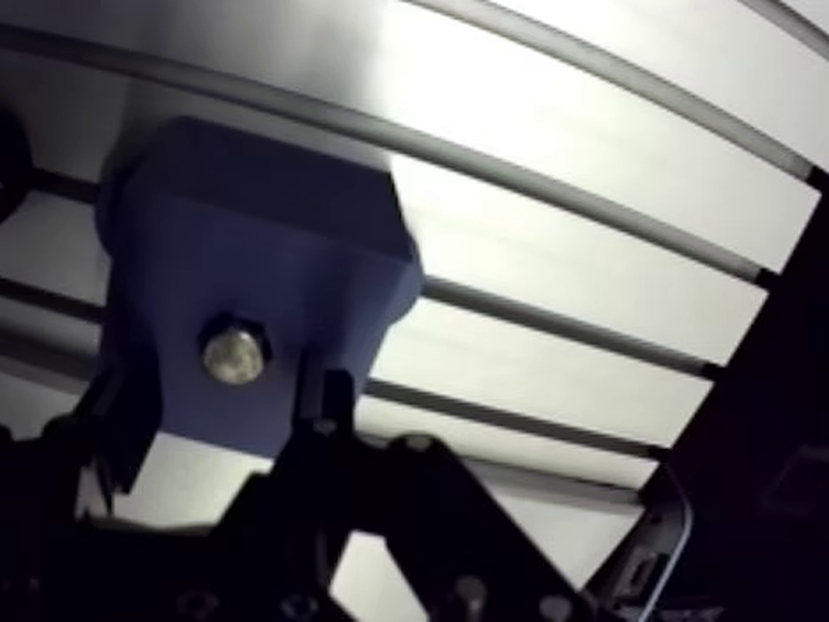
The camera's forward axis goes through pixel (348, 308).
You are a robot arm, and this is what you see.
What is the 3D position of the small bright metal bolt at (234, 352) relative to the camera, given as x, y, z in centimetres with axes x right, y down, z forward?
[-3.0, 1.2, 17.5]
